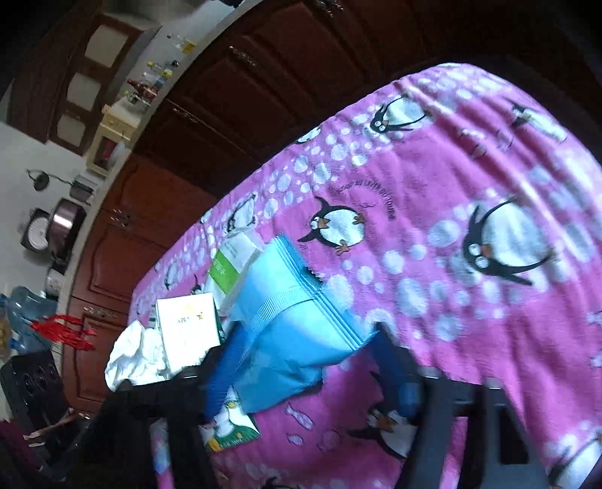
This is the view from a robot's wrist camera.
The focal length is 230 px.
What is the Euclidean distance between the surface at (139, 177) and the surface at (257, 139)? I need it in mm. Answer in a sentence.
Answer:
Taking depth into account, the surface at (139, 177) and the surface at (257, 139) are 664 mm apart.
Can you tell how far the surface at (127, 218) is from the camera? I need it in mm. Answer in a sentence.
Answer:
The surface at (127, 218) has a depth from the camera of 843 mm.
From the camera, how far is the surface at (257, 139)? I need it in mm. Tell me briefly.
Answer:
The depth at the surface at (257, 139) is 1057 mm.
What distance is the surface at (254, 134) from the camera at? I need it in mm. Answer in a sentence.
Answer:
In this image, the depth of the surface at (254, 134) is roughly 1026 mm.
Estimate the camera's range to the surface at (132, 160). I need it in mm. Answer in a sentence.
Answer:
Along the camera's viewing axis, the surface at (132, 160) is 906 mm out.
